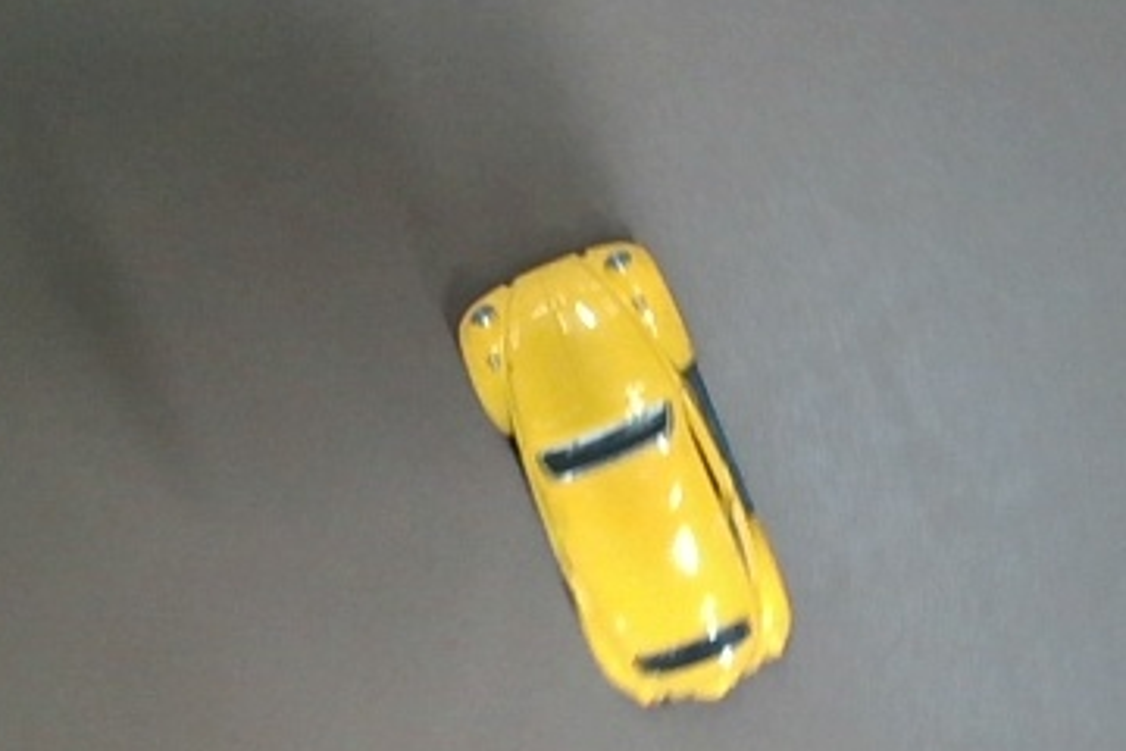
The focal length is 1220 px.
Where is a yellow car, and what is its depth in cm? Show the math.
Location: (583, 358)
Edge pixels: (539, 267), (728, 689)
Size in the image = √((728 - 539)² + (689 - 267)²) = 462 px
Physical size ≈ 10.0 cm
Depth = focal length · physical size / size in the image = 1220 · 10.0 / 462 = 26.4 cm
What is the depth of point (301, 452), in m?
0.279
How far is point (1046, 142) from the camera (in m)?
0.265
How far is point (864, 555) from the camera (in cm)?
28.5
